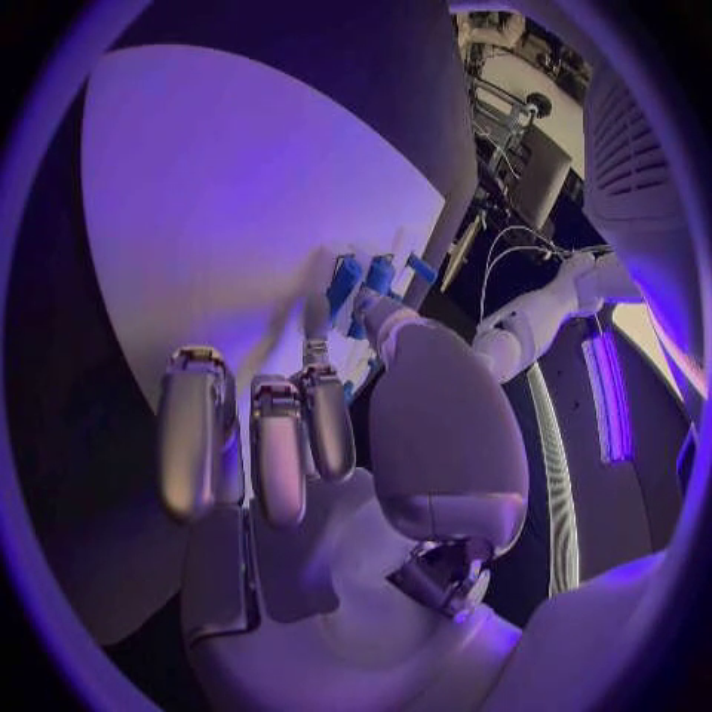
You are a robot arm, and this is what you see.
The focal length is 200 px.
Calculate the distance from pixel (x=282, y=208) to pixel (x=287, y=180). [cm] ~1.1 cm
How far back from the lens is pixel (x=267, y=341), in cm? Estimated at 12.2 cm.
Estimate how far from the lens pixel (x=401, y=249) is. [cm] Depth: 22.0 cm.
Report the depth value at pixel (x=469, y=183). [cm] Estimated at 36.4 cm.
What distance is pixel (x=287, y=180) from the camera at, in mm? Somewhere near 73 mm.
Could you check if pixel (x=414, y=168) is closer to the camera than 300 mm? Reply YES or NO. YES
